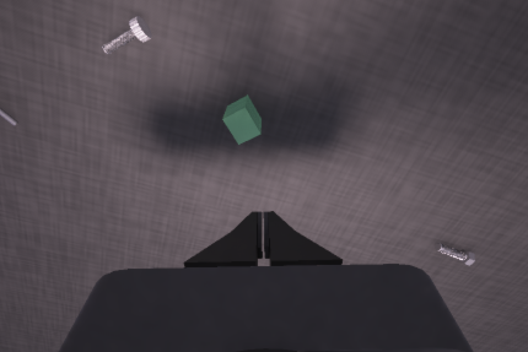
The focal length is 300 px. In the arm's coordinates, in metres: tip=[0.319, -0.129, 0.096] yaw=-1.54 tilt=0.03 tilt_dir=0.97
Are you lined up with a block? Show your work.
Block: pixel (242, 120)
Where the gripper would land: (264, 142)
Error right in the picture ≈ -0.014 m
Error up in the picture ≈ 0.028 m
Picture right, in the arm's axes = (cos(yaw), sin(yaw)) = (cos(-1.54), sin(-1.54)) = (0.031, -1.000)
Picture up, in the arm's axes = (-sin(yaw), cos(yaw)) = (1.000, 0.031)
Move = error right * picture right + error up * picture up = -0.014 * (0.031, -1.000) + 0.028 * (1.000, 0.031) = (0.028, 0.015) m
Target = tip + move = (0.319, -0.129) + (0.028, 0.015) = (0.347, -0.114) m
Distance to move = sqrt(0.028^2 + 0.015^2) = 0.032 m
Lined up (within 0.02 m)? 0.032 >= 0.02, so no
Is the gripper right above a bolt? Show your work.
Bolt: pixel (129, 36)
Where the gripper would land: (264, 142)
Error right in the picture ≈ -0.087 m
Error up in the picture ≈ 0.080 m
Picture right, in the arm's axes = (cos(yaw), sin(yaw)) = (cos(-1.54), sin(-1.54)) = (0.031, -1.000)
Picture up, in the arm's axes = (-sin(yaw), cos(yaw)) = (1.000, 0.031)
Move = error right * picture right + error up * picture up = -0.087 * (0.031, -1.000) + 0.080 * (1.000, 0.031) = (0.077, 0.089) m
Target = tip + move = (0.319, -0.129) + (0.077, 0.089) = (0.396, -0.040) m
Distance to move = sqrt(0.077^2 + 0.089^2) = 0.118 m
Lined up (within 0.02 m)? 0.118 >= 0.02, so no
